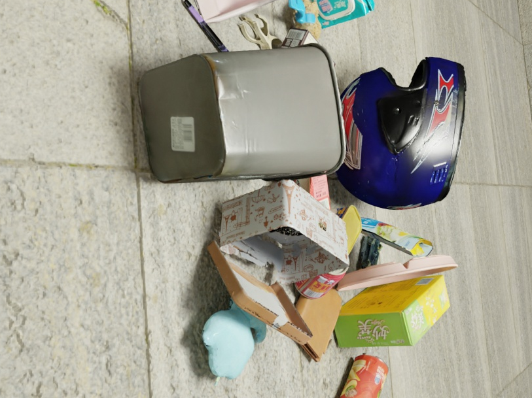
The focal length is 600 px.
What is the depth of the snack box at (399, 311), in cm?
116.9
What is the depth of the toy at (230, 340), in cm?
86.4
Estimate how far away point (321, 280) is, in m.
0.981
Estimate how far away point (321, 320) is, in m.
1.044
